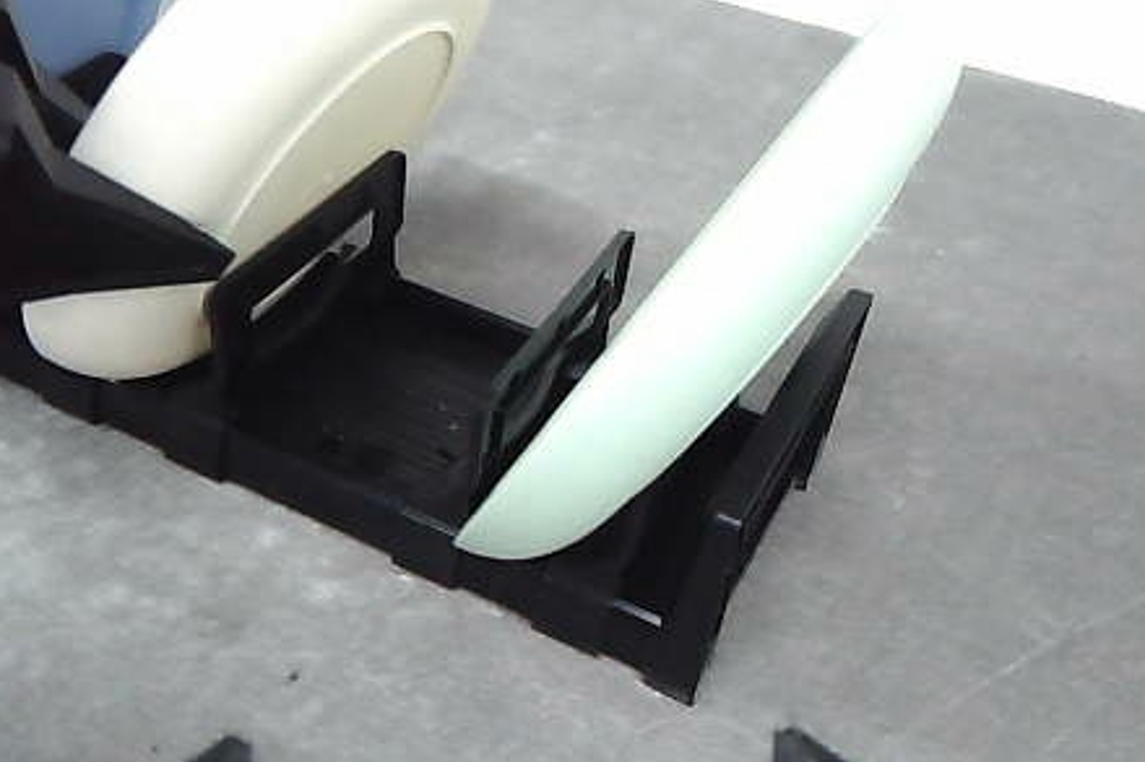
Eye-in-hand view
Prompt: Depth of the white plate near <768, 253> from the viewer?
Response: about 24 cm

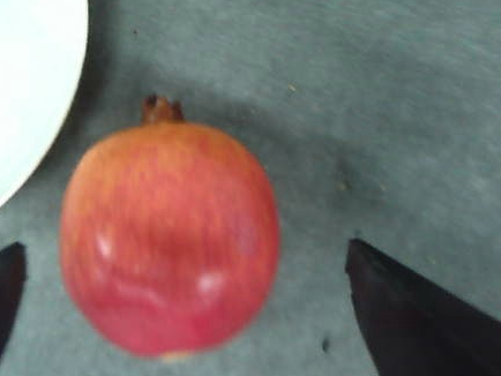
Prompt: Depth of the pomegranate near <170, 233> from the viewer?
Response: about 15 cm

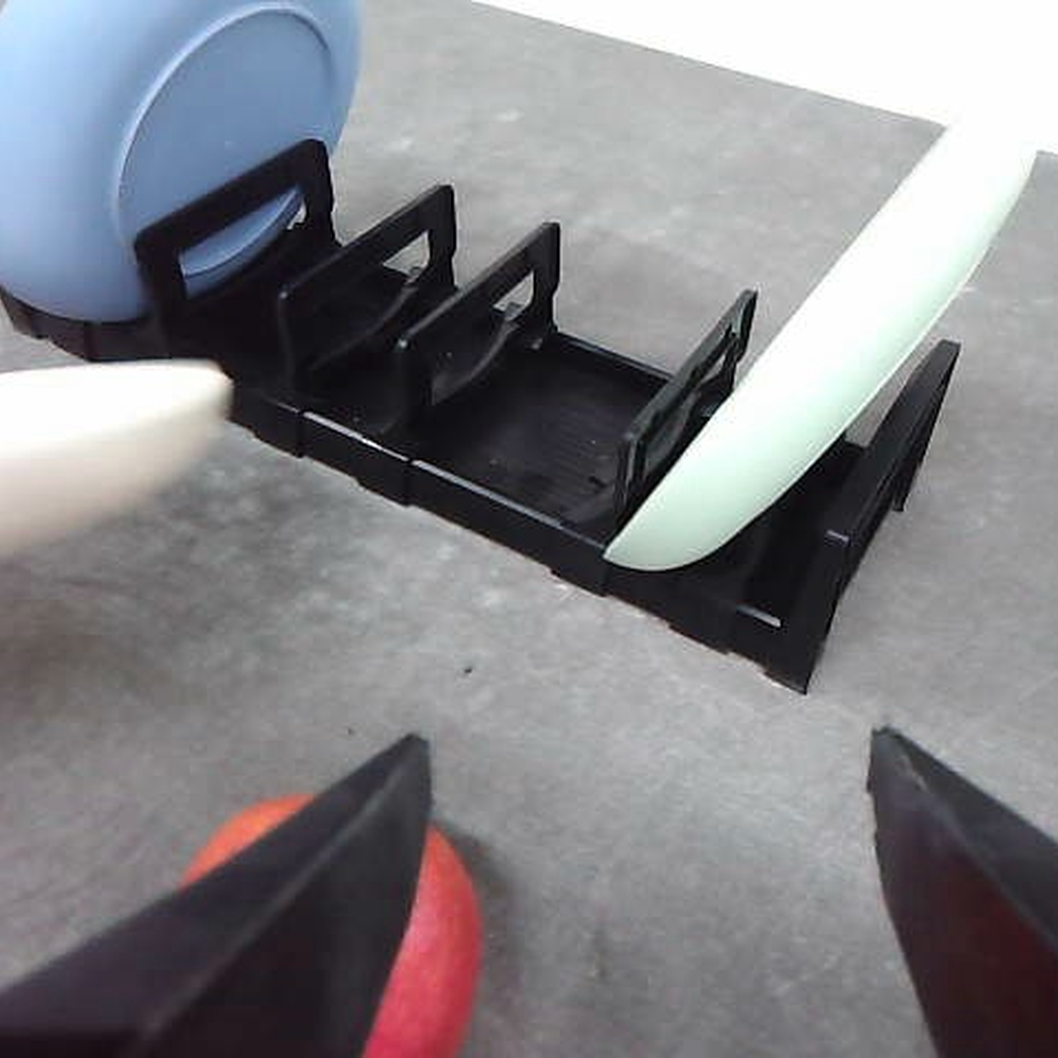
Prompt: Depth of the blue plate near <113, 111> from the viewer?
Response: about 34 cm

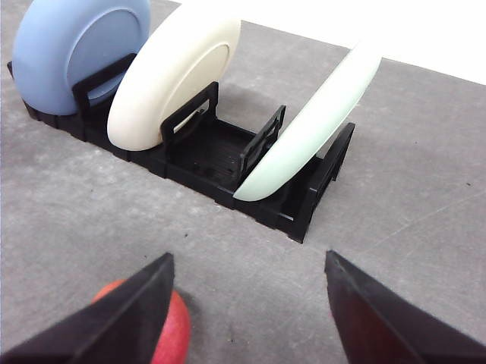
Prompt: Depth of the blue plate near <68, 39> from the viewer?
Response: about 34 cm

